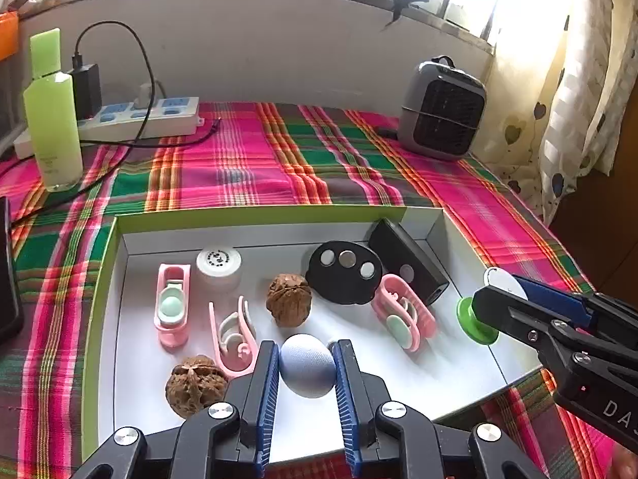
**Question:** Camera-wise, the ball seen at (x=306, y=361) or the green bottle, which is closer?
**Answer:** The ball.

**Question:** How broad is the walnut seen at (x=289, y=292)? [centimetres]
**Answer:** 2.3 cm.

